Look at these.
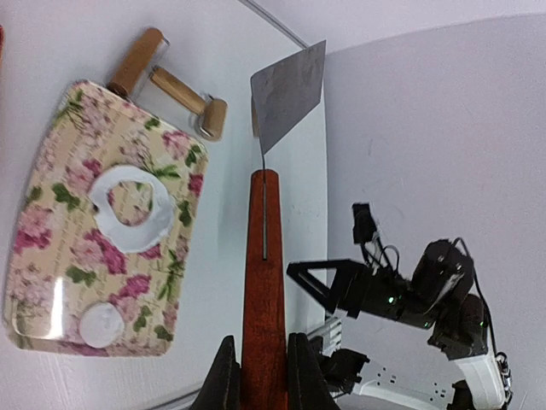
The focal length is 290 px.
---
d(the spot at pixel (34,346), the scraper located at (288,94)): 14 inches
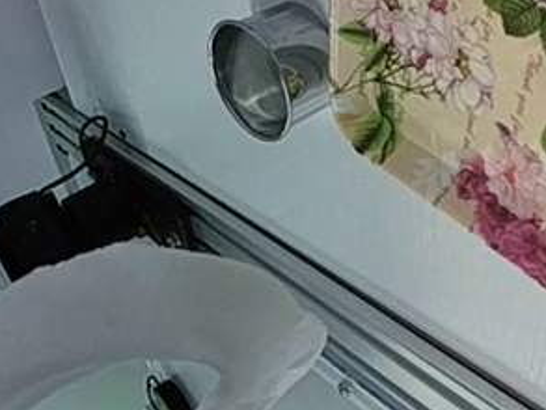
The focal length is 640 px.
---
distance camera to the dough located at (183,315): 4 inches
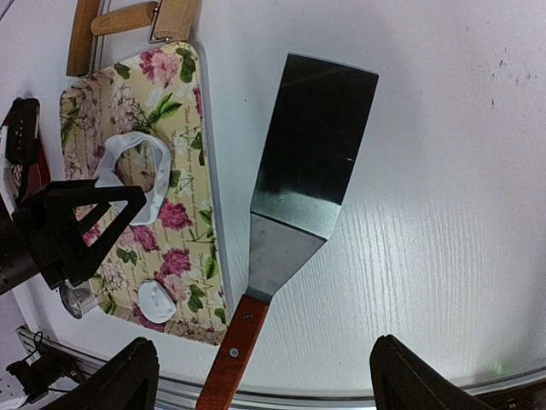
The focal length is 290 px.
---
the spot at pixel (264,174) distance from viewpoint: 9 inches
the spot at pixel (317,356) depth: 10 inches
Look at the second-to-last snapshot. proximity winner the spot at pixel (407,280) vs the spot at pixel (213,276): the spot at pixel (213,276)
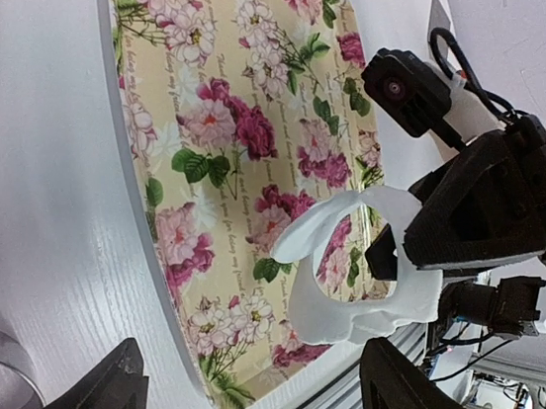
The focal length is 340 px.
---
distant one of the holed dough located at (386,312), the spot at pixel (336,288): the spot at pixel (336,288)
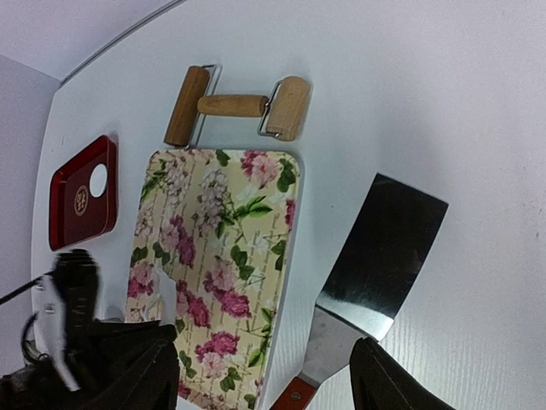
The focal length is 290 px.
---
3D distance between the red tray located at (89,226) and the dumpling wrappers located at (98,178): 3 inches
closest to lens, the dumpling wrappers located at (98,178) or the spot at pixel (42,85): the dumpling wrappers located at (98,178)
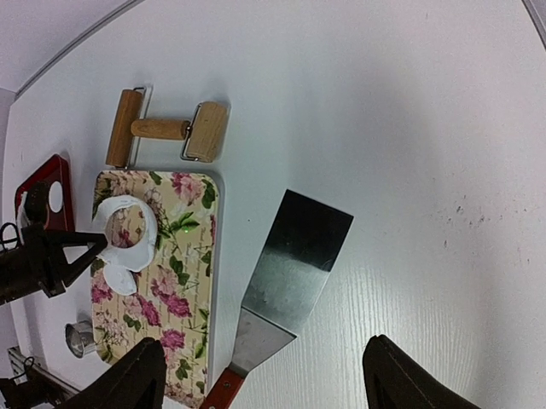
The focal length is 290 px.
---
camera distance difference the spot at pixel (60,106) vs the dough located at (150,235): 5 inches
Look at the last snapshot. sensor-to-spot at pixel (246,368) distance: 12 inches
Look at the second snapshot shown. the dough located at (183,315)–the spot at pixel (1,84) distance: 24 inches
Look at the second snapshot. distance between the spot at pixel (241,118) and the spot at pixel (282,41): 2 inches
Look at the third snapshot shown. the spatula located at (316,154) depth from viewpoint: 9 inches
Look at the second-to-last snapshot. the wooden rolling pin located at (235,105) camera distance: 12 inches
